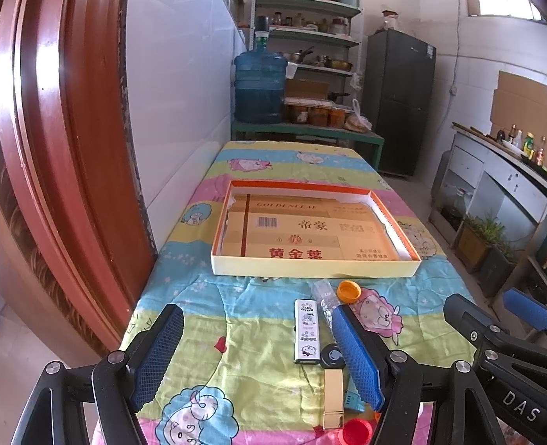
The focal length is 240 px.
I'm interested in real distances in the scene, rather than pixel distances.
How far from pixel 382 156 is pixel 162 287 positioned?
7.648 feet

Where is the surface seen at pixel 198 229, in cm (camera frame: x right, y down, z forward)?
(-12.3, 1.0, 38.2)

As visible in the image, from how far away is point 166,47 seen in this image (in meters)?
0.274

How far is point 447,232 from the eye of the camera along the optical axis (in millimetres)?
1343

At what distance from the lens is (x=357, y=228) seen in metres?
0.411

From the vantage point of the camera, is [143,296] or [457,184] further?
[457,184]

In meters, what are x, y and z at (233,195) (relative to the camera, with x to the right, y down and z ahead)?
(-0.081, -0.054, 0.484)

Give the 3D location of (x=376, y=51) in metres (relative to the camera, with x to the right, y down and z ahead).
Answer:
(0.982, -1.618, 1.689)

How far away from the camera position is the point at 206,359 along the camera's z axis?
205 millimetres

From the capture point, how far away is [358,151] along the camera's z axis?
7.957ft

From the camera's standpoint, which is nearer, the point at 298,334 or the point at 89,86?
the point at 89,86

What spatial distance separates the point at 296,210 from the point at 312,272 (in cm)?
16.7

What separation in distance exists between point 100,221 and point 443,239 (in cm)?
179.0

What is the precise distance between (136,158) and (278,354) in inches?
10.81

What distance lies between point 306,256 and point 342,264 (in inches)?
2.51

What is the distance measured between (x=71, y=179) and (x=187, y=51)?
1.193 ft

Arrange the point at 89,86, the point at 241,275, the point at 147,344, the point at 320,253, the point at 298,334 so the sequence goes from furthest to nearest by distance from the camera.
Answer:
the point at 320,253
the point at 241,275
the point at 298,334
the point at 89,86
the point at 147,344

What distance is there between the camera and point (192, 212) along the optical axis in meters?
0.425

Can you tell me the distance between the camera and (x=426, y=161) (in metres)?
2.124

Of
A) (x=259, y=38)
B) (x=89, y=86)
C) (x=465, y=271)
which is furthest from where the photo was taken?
(x=465, y=271)

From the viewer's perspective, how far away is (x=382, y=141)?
3.849 feet

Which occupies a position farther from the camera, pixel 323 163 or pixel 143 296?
pixel 323 163

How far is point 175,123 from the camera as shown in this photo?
37.1 centimetres
